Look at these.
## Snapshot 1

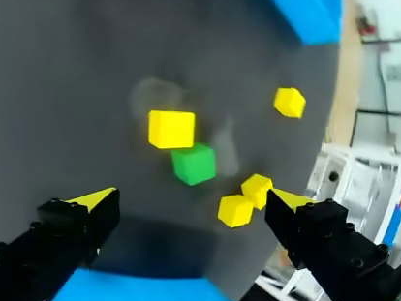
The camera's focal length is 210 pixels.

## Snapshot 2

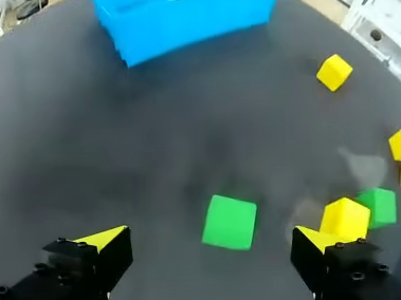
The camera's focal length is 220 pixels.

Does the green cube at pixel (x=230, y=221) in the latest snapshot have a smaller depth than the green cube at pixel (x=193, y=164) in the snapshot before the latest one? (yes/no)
yes

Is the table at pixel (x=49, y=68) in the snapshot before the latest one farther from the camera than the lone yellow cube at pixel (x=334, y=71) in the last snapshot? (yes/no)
no

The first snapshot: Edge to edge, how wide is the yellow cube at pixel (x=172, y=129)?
0.039 m

